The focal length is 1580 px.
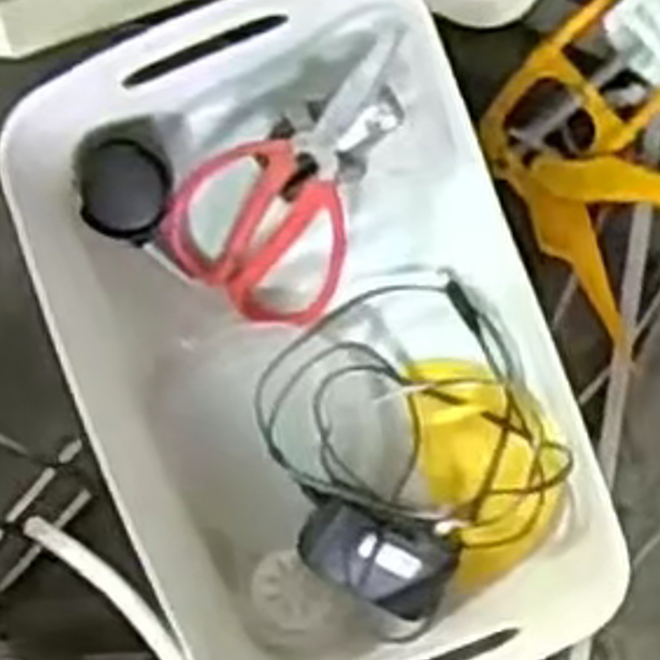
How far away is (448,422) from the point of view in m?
0.764

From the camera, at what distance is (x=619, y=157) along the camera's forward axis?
763mm

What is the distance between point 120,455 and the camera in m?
0.687

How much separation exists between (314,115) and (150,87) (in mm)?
78

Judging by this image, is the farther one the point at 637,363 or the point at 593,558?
the point at 637,363

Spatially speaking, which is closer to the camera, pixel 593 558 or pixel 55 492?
pixel 593 558

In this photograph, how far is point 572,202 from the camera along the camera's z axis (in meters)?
0.767

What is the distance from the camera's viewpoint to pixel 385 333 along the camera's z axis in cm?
78.1

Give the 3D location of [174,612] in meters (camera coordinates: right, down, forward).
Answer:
(-0.068, 0.123, 0.684)

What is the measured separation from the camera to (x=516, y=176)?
770 millimetres

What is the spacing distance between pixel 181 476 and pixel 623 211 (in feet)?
0.837

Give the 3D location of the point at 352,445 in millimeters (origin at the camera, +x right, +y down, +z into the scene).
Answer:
(11, 55, 741)

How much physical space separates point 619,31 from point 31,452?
35.3 centimetres

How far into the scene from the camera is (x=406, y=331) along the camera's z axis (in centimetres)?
78.5

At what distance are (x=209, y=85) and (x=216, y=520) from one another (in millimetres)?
210

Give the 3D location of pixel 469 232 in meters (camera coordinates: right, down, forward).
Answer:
(0.068, -0.047, 0.771)

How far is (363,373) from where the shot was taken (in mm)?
759

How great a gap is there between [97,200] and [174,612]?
0.199 metres

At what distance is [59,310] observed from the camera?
0.687m

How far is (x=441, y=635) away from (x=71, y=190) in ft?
0.876
